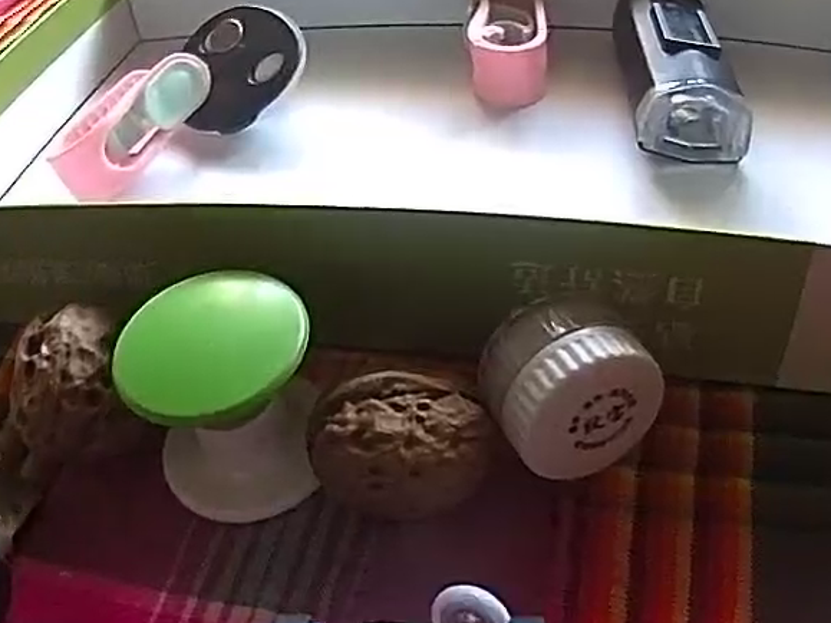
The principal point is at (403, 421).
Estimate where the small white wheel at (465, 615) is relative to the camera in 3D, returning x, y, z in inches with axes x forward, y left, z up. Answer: (5.0, -0.4, -1.1)
